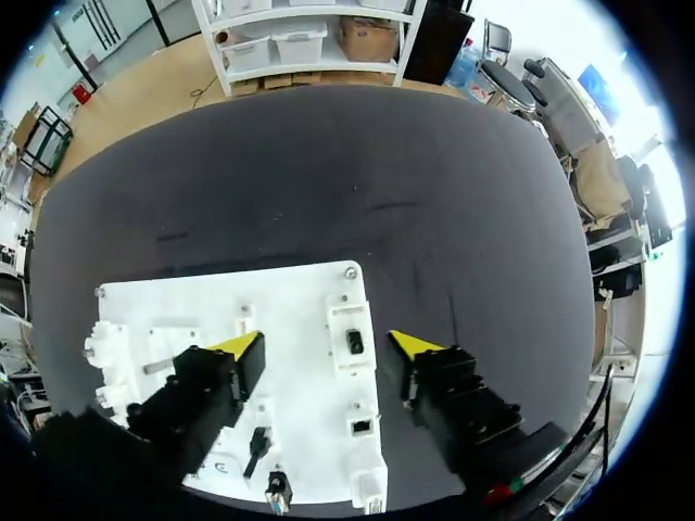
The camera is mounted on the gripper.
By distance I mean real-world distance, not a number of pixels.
| point 365,319 to point 441,335 dist | 8 centimetres |
| viewer distance to point 462,122 | 24 centimetres |
| point 411,160 depth value | 22 centimetres |
| greater camera distance (point 336,304, point 329,152) | point 329,152 |
